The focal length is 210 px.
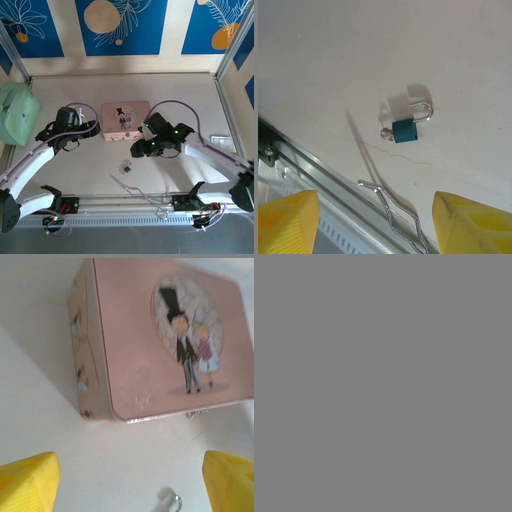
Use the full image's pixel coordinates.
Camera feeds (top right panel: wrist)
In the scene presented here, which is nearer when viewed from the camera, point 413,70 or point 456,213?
point 456,213

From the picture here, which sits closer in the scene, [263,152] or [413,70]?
[413,70]

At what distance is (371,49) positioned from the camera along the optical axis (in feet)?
0.79

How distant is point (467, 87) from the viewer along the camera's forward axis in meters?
0.20

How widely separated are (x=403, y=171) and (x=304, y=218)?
18.2 cm

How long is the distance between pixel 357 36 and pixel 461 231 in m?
0.23

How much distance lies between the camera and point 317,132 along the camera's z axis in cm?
31.4

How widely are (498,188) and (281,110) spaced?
334 mm

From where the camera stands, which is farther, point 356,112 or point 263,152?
point 263,152

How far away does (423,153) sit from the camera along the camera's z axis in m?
0.23

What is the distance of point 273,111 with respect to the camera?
0.36 metres

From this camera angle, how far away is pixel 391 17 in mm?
221

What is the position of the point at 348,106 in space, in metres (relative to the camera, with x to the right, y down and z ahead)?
(-0.048, -0.027, 0.273)

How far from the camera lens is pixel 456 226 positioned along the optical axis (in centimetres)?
7.1

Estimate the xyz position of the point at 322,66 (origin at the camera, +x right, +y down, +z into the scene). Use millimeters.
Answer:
(-87, -83, 283)

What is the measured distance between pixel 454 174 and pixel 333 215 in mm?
213

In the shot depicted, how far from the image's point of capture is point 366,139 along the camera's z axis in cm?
26.8
